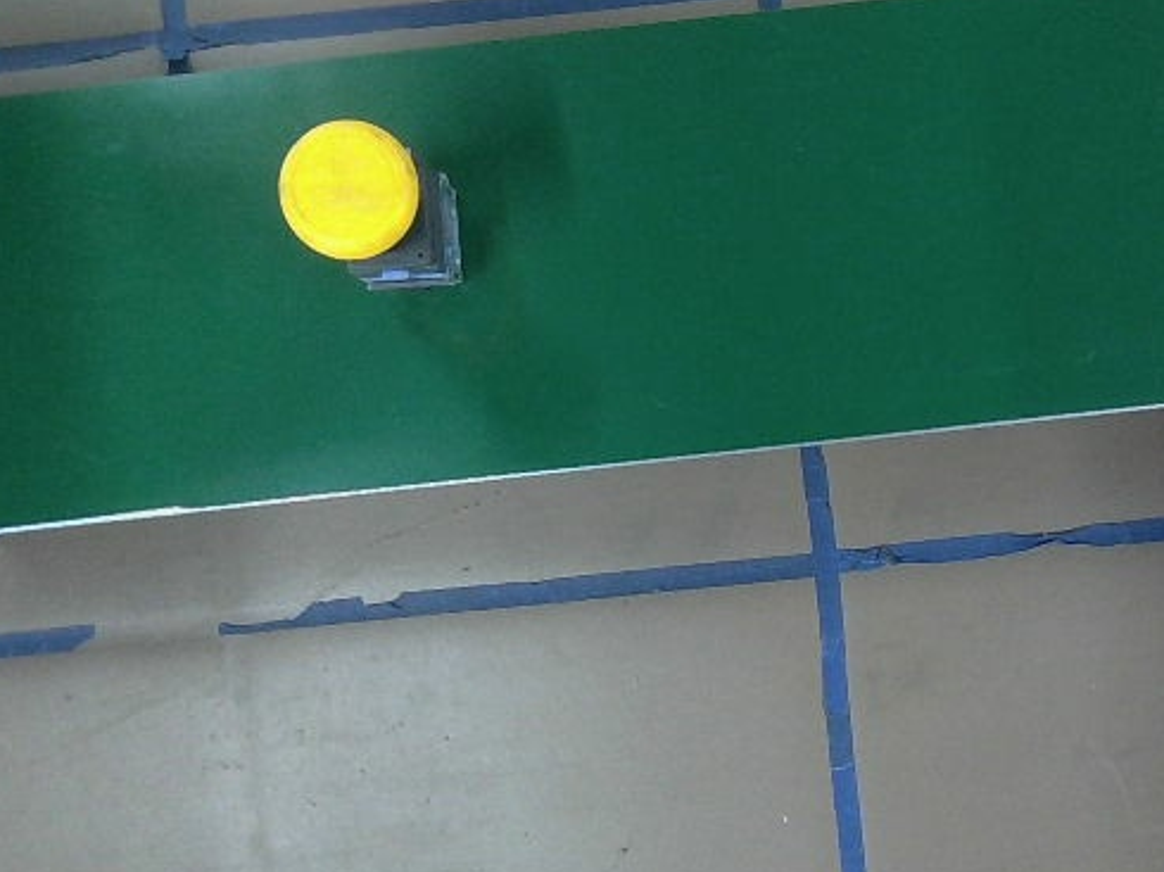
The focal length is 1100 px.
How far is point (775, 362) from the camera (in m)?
0.381
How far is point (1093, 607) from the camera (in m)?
0.455
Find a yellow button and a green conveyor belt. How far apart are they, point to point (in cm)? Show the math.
Yellow button: pixel (345, 174), depth ≈ 33.0 cm
Green conveyor belt: pixel (1131, 191), depth ≈ 38.0 cm
Difference across the image ≈ 25.3 cm
Depth difference = 38.0 - 33.0 = 5.0 cm
Total distance = √(difference across the image² + depth difference²) = √(25.3² + 5.0²) = 25.8 cm
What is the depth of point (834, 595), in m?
0.455
